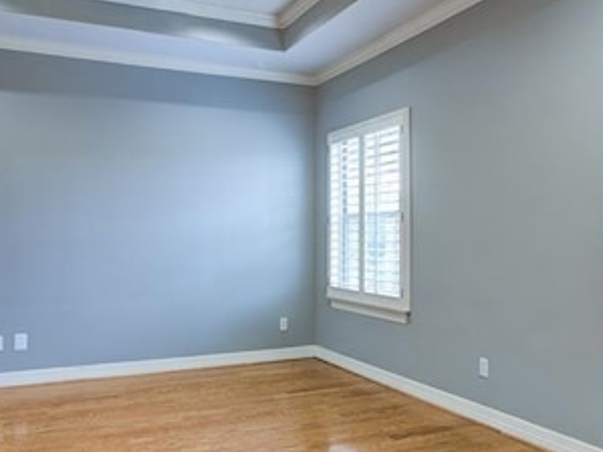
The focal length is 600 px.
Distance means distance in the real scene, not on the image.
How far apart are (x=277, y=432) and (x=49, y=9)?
11.3 feet

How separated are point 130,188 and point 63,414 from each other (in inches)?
79.5

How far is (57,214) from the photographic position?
5.07 meters

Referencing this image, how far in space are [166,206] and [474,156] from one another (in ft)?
9.18

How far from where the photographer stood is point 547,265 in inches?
135

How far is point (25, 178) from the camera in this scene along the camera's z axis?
498 cm

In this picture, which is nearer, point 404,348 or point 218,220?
point 404,348

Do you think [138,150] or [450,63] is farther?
[138,150]

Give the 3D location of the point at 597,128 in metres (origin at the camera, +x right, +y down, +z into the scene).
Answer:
(1.55, -0.51, 3.14)

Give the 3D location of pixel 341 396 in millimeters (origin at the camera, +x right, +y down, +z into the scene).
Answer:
(310, 1302, 4557)

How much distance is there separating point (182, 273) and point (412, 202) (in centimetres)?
221

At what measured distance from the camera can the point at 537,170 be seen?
352 cm

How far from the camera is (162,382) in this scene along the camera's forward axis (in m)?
5.01

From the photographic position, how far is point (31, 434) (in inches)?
147

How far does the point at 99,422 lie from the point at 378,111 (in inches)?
125

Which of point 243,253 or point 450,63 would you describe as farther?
point 243,253

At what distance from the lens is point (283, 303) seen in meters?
5.89

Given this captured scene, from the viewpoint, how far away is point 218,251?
565 cm

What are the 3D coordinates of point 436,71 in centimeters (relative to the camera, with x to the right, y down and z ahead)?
(98, -111, 437)

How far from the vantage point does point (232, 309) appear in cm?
568

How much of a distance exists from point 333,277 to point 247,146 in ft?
4.91
